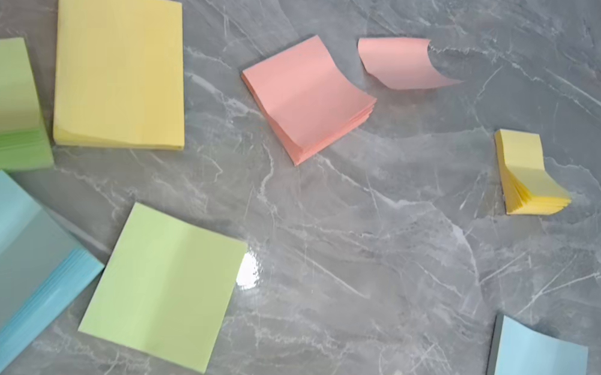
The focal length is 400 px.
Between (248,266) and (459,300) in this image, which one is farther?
(459,300)

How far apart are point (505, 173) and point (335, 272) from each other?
0.20 metres

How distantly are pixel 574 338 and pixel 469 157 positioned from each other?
0.619ft

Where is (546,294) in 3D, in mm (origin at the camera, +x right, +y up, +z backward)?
(230, -95, -370)

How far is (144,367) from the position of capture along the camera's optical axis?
0.790 ft

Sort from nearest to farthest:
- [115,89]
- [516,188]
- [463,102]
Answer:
[115,89]
[516,188]
[463,102]

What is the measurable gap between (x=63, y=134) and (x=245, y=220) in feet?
0.40

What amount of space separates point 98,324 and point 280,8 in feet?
0.85

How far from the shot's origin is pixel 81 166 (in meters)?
0.26

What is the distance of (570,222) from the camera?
0.41 meters

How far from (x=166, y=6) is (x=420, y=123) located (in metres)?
0.23

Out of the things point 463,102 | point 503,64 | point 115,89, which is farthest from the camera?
point 503,64

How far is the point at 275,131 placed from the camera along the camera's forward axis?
1.019 feet

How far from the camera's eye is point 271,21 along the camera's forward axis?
0.34 meters

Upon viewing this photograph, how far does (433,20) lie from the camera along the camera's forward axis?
1.326 feet

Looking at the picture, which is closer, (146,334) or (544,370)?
(146,334)

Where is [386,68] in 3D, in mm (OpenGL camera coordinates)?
(76, 98, -362)

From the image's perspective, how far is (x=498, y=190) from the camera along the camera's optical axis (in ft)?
1.25

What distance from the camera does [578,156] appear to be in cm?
43.4

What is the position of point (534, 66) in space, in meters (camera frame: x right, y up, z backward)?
(0.256, 0.123, -0.443)

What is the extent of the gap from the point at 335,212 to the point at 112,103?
0.556ft

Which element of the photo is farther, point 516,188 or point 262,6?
point 516,188

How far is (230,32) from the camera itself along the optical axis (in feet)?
1.05
